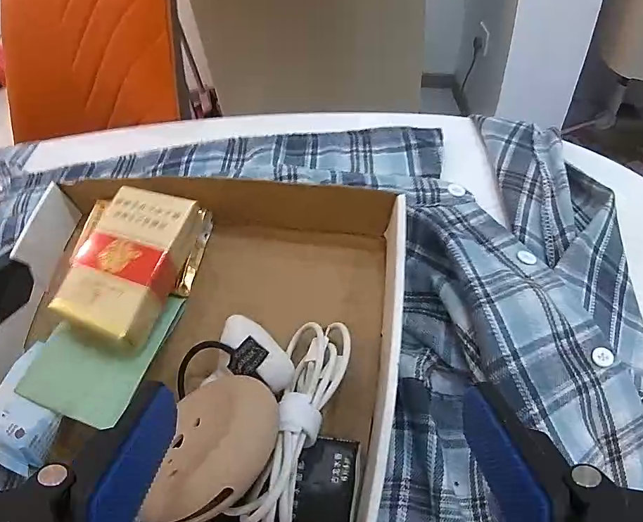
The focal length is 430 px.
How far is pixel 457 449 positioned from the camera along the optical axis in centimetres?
19.0

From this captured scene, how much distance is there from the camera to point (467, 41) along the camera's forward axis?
1.27 metres

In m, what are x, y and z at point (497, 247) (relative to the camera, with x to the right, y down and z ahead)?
(0.106, -0.008, 0.247)

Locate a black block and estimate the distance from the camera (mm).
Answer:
(328, 485), 171 mm

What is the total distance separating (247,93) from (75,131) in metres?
0.63

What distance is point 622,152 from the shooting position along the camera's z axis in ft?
4.40

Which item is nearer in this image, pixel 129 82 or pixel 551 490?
pixel 551 490

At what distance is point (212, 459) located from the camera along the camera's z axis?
0.15 metres

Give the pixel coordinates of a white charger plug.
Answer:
(254, 352)

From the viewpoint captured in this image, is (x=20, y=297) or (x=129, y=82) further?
(x=129, y=82)

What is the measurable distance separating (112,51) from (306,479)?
40.6 cm

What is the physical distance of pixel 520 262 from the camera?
0.24 metres

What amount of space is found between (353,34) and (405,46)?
12.4 centimetres

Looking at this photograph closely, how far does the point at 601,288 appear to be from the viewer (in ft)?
0.75

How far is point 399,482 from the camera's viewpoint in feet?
0.61

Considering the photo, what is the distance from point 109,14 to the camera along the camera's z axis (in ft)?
1.08

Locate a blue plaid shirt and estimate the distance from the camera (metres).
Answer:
[532, 302], 0.203 metres

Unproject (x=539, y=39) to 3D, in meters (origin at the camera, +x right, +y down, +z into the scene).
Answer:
(0.562, -0.575, 0.910)

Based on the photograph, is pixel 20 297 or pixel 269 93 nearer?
pixel 20 297

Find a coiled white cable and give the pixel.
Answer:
(314, 394)

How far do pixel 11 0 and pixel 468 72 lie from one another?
1316mm
